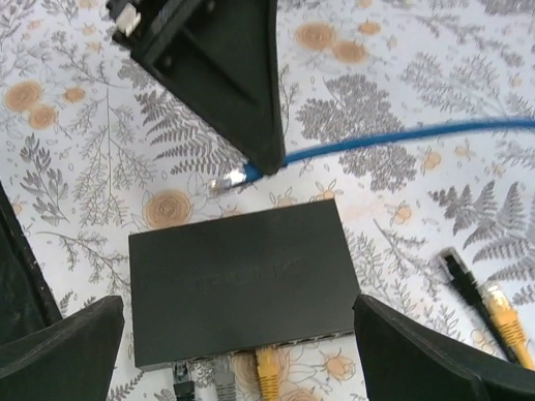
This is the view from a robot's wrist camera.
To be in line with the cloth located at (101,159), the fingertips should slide 0.127m left.
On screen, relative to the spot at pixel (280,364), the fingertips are higher.
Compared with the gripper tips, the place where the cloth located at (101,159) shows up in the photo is higher.
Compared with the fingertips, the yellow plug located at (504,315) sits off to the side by 0.175m right.
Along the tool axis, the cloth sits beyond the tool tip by 0.221m.
